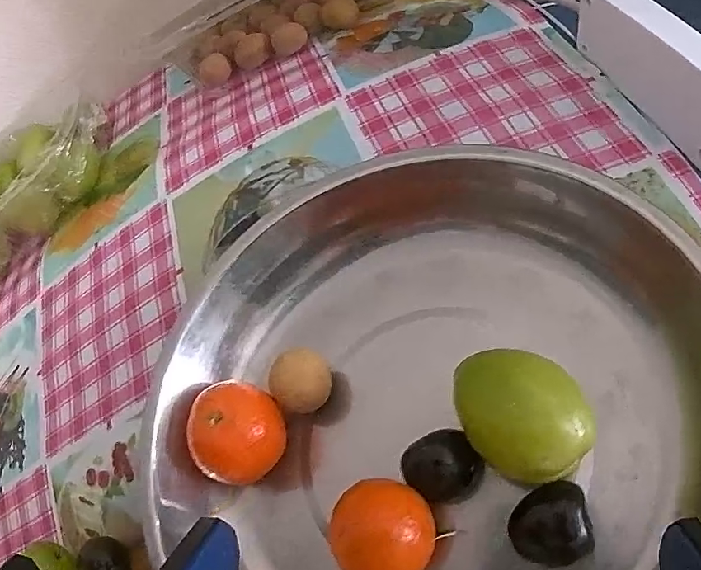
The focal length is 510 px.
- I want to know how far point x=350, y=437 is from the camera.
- 7.6 in.
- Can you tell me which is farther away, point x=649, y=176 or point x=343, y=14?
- Point x=343, y=14.
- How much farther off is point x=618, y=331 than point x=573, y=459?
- 1.4 in.
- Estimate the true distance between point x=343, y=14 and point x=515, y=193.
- 8.4 in.
